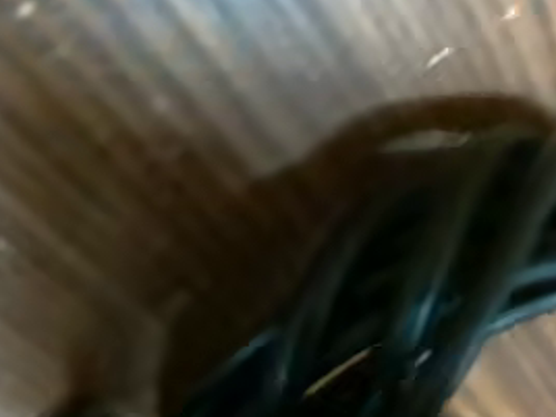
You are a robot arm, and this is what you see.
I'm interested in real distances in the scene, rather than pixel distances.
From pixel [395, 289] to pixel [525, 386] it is 2.1 in.
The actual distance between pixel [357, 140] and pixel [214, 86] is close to 0.8 in.
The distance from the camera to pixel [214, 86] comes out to 3.0 in.
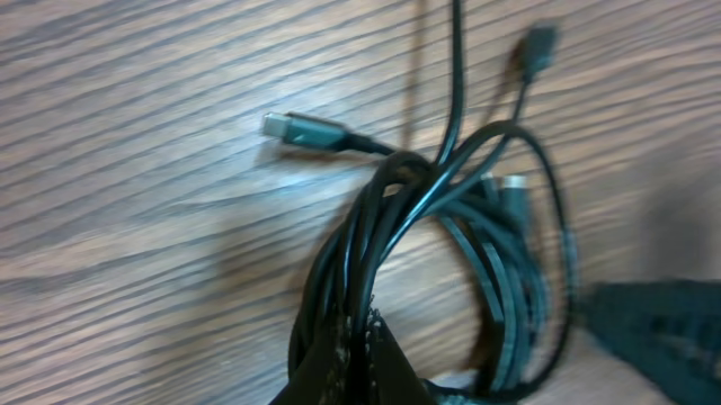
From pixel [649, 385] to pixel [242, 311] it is 8.0 in.
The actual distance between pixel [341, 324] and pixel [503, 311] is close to 4.0 in.
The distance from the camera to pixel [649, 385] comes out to 7.2 in.
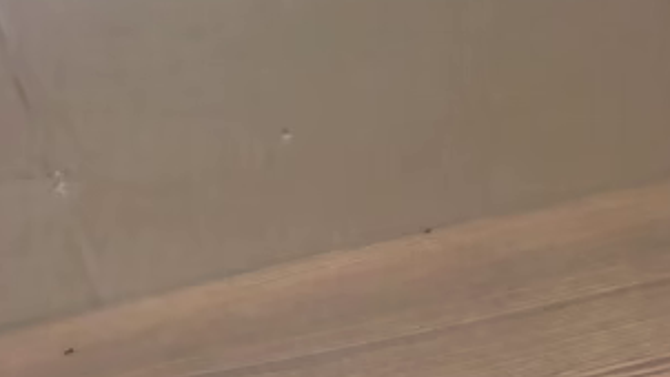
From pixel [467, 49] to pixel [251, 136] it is 7.6 in.
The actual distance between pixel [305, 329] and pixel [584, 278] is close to 8.1 in.
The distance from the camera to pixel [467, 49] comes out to 23.8 in.
